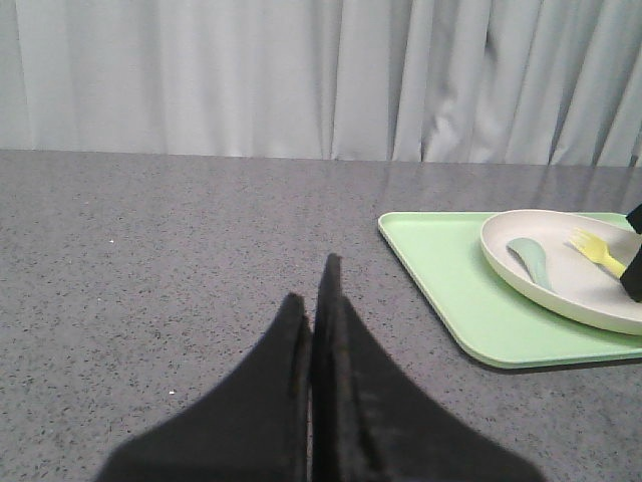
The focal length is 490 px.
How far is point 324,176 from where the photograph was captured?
73.9 cm

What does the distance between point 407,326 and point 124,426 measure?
23.0 centimetres

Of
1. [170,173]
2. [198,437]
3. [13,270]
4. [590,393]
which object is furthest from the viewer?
[170,173]

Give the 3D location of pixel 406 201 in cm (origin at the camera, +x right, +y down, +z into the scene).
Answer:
(11.8, -2.4, 68.1)

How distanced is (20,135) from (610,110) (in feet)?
3.170

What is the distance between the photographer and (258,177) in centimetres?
70.7

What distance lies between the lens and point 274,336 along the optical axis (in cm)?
9.8

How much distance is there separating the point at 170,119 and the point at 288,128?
178 millimetres

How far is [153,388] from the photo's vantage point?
13.07 inches

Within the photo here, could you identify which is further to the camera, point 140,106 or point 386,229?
point 140,106

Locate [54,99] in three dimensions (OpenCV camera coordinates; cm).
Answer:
(-37.0, -16.4, 68.7)

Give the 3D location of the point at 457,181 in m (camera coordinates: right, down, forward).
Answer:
(0.215, -0.059, 0.778)

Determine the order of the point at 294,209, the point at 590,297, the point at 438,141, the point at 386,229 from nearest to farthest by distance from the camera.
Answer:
the point at 590,297 → the point at 386,229 → the point at 294,209 → the point at 438,141

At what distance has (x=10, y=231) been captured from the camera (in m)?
0.496

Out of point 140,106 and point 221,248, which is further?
point 140,106

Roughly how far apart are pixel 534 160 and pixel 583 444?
26.37 inches

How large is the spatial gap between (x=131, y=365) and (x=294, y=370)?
0.302m

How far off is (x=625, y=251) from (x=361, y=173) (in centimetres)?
36.4

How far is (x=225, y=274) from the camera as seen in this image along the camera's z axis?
0.465 metres

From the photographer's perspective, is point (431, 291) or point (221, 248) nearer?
point (431, 291)

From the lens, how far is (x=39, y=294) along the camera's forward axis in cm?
41.0

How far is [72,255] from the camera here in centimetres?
46.8

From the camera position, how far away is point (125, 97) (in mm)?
708
